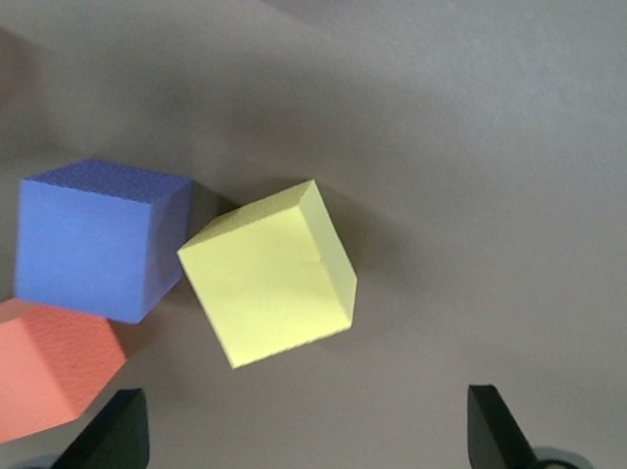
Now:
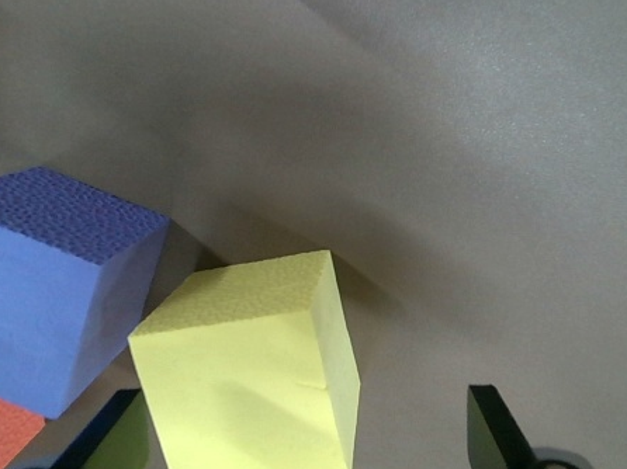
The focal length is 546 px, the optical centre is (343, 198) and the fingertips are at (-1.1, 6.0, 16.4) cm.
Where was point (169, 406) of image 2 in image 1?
[214, 296]
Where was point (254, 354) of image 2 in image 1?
[266, 245]
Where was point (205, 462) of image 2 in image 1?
[247, 332]
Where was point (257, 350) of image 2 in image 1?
[268, 242]
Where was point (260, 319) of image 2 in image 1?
[266, 219]
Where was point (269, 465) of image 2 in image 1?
[292, 326]
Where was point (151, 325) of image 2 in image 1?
[192, 241]
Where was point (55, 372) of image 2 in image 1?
[131, 289]
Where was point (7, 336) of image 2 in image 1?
[94, 268]
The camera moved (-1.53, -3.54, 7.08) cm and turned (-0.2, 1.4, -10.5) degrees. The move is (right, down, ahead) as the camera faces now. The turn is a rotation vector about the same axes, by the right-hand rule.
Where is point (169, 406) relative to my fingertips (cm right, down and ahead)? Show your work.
Match in image 1: (214, 296)
Lens distortion: small
With the camera's turn undone = (214, 296) rotated by (0.2, -1.4, 10.5) degrees = (184, 268)
Disparity in y = 268 - 406 = -138 px
Pixels from centre = 268 - 198 = 70 px
Depth = (focal length * move down - pixels from centre * move ahead) / disparity = (546 * (-3.54) - 70 * 7.08) / (-138) = (-1932.84 - 495.6) / (-138) = -2428.44 / (-138) = 17.6 cm
Right of the camera = (x - centre x) * depth / focal length = (169 - 343) * 17.6 / 546 = -5.6 cm
Down from the camera = (y - centre y) * depth / focal length = (406 - 198) * 17.6 / 546 = 6.7 cm
From the fingertips = (right, down, depth) - fingertips = (-5.6, 6.7, 17.6) - (-1.1, 6.0, 16.4) = (-4.5, 0.7, 1.2) cm
Would the fingertips close on that exact spot? maybe
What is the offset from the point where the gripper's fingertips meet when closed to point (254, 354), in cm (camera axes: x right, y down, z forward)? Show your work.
Match in image 1: (266, 245)
Lens distortion: small
With the camera's turn undone = (266, 245) rotated by (0.2, -1.4, 10.5) degrees = (245, 227)
Disparity in y = 227 - 354 = -127 px
Pixels from centre = 227 - 198 = 29 px
Depth = (focal length * move down - pixels from centre * move ahead) / disparity = (546 * (-3.54) - 29 * 7.08) / (-127) = (-1932.84 - 205.32) / (-127) = -2138.16 / (-127) = 16.8 cm
Right of the camera = (x - centre x) * depth / focal length = (254 - 343) * 16.8 / 546 = -2.7 cm
Down from the camera = (y - centre y) * depth / focal length = (354 - 198) * 16.8 / 546 = 4.8 cm
From the fingertips = (right, down, depth) - fingertips = (-2.7, 4.8, 16.8) - (-1.1, 6.0, 16.4) = (-1.6, -1.2, 0.4) cm
Would the fingertips close on that exact spot? maybe
